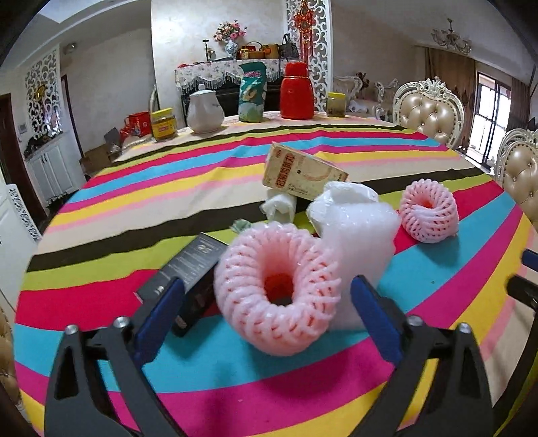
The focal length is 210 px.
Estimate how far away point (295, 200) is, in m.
0.246
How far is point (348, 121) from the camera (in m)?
0.712
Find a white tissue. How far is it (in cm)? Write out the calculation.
Location: (279, 208)
Edges: (264, 202), (295, 211)
Apparent span = √((295 - 264)² + (211 - 202)²) = 32 px
Physical span ≈ 3.7 cm
Depth = focal length × physical span / apparent span = 210 × 3.7 / 32 = 24.3 cm
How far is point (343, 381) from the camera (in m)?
0.109
